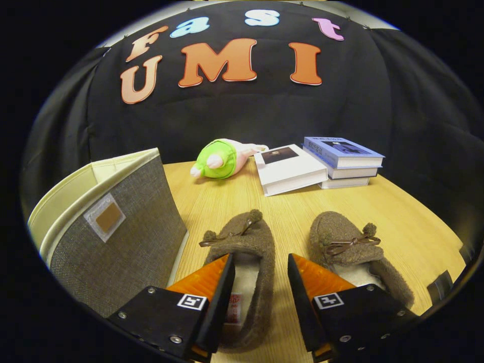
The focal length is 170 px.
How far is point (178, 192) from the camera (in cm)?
41.1
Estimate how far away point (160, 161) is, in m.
0.178
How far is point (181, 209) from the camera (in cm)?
33.4
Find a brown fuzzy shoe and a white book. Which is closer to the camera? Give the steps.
Brown fuzzy shoe: at (345, 251), depth ~ 13.6 cm
White book: at (289, 170), depth ~ 39.2 cm
Compare the depths: 13.6 < 39.2
Closer to the camera: brown fuzzy shoe
